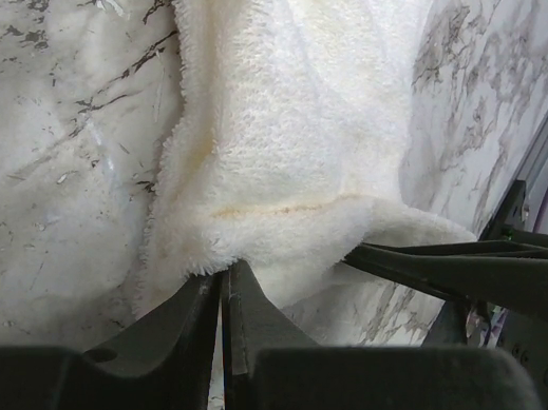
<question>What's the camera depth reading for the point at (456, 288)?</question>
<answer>15.5 cm.</answer>
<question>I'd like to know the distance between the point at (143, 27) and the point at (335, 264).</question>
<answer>12.0 cm.</answer>
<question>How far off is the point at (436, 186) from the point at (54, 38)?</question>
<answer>27.4 cm.</answer>
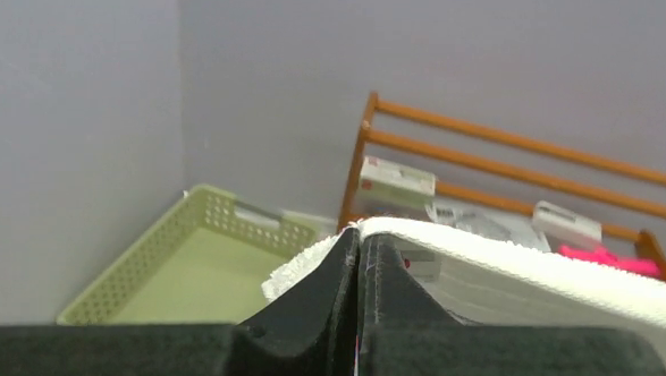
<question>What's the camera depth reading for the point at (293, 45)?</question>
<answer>72.0 cm.</answer>
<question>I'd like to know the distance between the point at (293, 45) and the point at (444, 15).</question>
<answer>22.0 cm.</answer>
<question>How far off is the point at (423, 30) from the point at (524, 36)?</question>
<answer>14.1 cm.</answer>
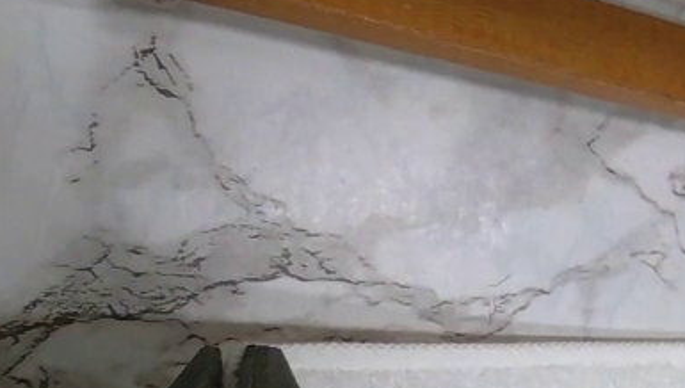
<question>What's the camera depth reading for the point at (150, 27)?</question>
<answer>15.8 cm.</answer>
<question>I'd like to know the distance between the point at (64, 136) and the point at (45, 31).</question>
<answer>2.0 cm.</answer>
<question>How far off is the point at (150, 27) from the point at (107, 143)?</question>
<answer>2.5 cm.</answer>
